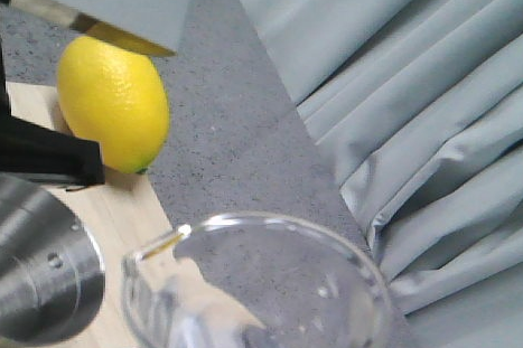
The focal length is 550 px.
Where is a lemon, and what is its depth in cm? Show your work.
Pixel: (110, 88)
Edges: (58, 87), (168, 125)
Apparent span = sqrt((168 - 58)^2 + (125 - 87)^2) = 116 px
Physical span: about 6.7 cm
Distance from the camera = focal length * physical span / apparent span = 550 * 6.7 / 116 = 31.8 cm
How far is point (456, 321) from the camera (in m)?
0.626
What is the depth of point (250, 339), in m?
0.134
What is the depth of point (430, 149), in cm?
58.0
